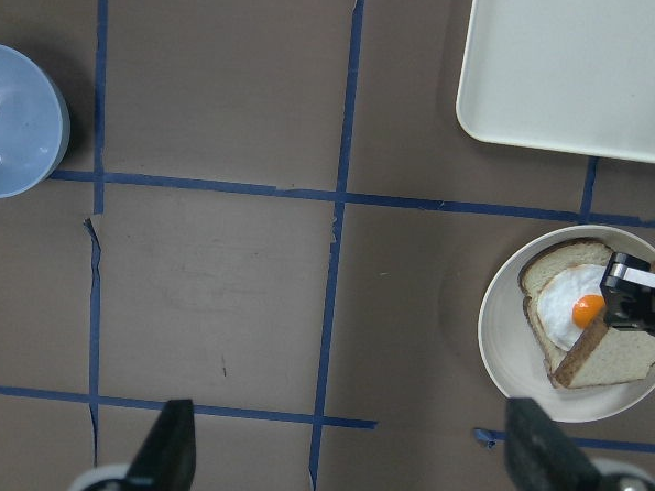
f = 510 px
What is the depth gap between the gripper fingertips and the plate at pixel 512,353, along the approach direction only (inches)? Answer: 13.8in
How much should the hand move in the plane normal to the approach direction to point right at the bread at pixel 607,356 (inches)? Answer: Right: 10.6in, down: 3.8in
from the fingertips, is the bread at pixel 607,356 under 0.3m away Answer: No
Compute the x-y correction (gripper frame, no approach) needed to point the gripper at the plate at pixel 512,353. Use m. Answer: Right: 0.198m, down: 0.108m
